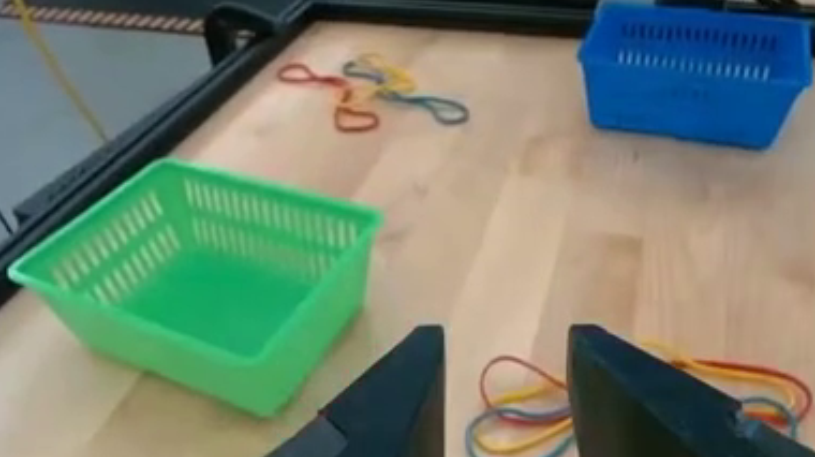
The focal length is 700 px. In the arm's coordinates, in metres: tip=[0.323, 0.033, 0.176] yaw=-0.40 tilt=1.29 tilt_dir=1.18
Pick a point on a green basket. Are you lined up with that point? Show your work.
Green basket: at (204, 273)
Spot straight below the gripper: below the image
Offset right in the image ≈ -0.156 m
Offset up in the image ≈ 0.243 m
Image right, in the arm's axes = (cos(yaw), sin(yaw)) = (cos(-0.40), sin(-0.40)) = (0.921, -0.389)
Image up, in the arm's axes = (-sin(yaw), cos(yaw)) = (0.389, 0.921)
Move = offset right * image right + offset up * image up = -0.156 * (0.921, -0.389) + 0.243 * (0.389, 0.921) = (-0.049, 0.284) m
Goal = tip + move = (0.323, 0.033) + (-0.049, 0.284) = (0.274, 0.317) m
Distance to move = sqrt((-0.049)^2 + 0.284^2) = 0.288 m
Lined up (within 0.02 m)? 0.288 >= 0.02, so no
